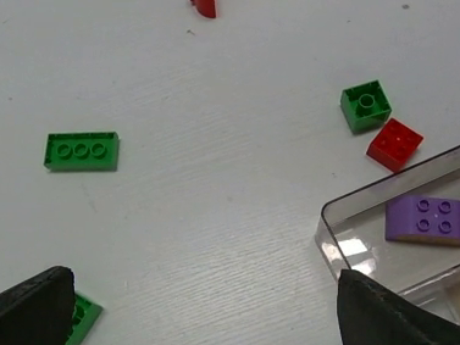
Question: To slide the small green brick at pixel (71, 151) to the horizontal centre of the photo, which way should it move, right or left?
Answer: right

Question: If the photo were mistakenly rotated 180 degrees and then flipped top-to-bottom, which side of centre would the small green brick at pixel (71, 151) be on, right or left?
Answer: right

